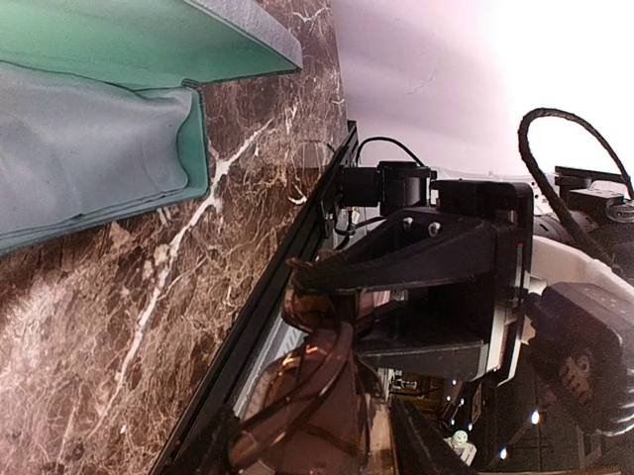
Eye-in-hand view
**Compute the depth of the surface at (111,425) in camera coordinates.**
approximately 14.1 centimeters

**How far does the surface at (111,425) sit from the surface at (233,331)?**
approximately 13.3 centimeters

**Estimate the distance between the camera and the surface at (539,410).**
approximately 342.4 centimeters

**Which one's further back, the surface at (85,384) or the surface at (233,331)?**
the surface at (233,331)

